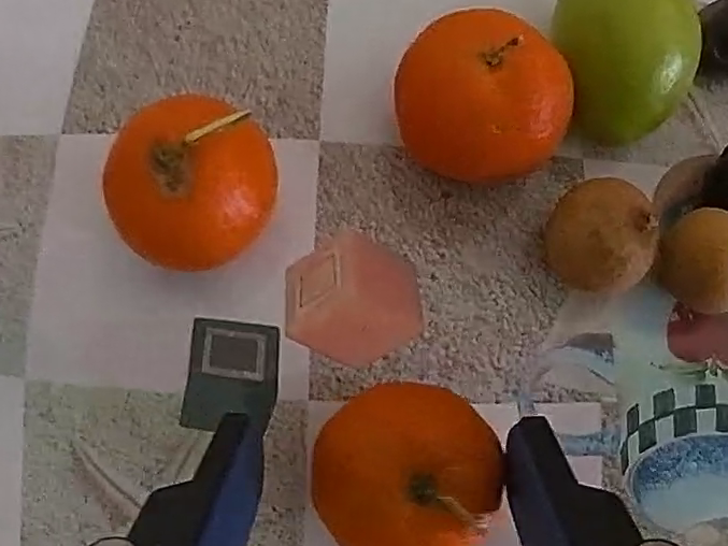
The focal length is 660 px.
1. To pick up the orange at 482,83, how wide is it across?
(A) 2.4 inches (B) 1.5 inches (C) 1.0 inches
(B) 1.5 inches
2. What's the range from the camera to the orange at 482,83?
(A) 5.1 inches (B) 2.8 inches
(A) 5.1 inches
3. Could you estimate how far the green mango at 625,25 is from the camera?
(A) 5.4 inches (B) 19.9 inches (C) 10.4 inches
(A) 5.4 inches
